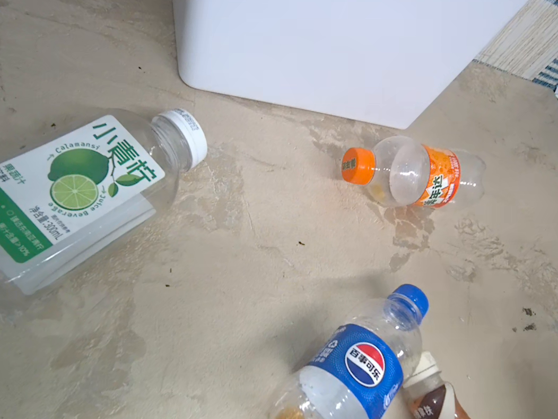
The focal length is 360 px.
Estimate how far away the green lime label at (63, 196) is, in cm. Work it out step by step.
Actual span ≈ 5.3 cm
Opposite edges: (41, 145), (78, 230)
Span in pixels = √((78 - 41)² + (230 - 145)²) = 93 px
Depth = focal length × actual span / span in pixels = 360 × 5.3 / 93 = 20.5 cm
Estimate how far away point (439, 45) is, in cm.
32.4
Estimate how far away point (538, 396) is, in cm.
36.4
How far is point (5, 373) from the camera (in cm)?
19.3
